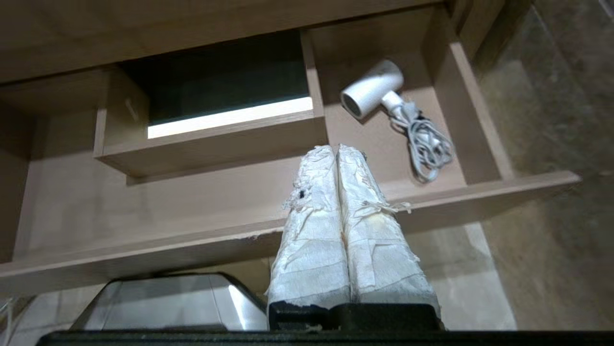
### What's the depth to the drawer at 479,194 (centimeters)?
The z-distance from the camera to the drawer at 479,194 is 37.2 cm.

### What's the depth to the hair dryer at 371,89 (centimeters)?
The z-distance from the camera to the hair dryer at 371,89 is 59.2 cm.

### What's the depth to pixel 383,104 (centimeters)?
The z-distance from the camera to pixel 383,104 is 61.5 cm.

